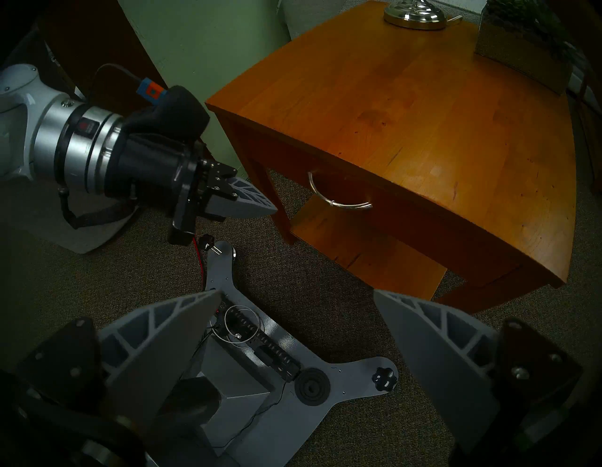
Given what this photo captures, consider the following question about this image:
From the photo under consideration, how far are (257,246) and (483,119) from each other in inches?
32.05

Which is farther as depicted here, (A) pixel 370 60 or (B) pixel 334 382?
(B) pixel 334 382

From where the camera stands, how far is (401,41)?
0.383 m

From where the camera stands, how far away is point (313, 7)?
0.672 metres

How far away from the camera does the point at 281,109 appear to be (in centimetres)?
33.2

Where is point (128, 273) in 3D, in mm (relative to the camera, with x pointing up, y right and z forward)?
(-195, -784, 980)

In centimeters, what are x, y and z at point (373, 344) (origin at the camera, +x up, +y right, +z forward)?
(-36.0, 24.4, 69.9)

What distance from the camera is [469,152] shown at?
24.0cm

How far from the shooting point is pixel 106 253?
1.060 meters

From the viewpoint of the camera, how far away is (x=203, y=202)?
8.44 inches

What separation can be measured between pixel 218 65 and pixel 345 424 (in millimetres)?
1219

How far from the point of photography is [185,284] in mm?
905

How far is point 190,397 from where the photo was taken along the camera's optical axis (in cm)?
43.1

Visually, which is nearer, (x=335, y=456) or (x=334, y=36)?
(x=334, y=36)

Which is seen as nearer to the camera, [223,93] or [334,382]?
[223,93]

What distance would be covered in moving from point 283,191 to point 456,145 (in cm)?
83.1

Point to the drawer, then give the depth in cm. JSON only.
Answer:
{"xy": [406, 209], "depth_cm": 26.5}

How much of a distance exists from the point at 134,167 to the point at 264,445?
73.6 centimetres
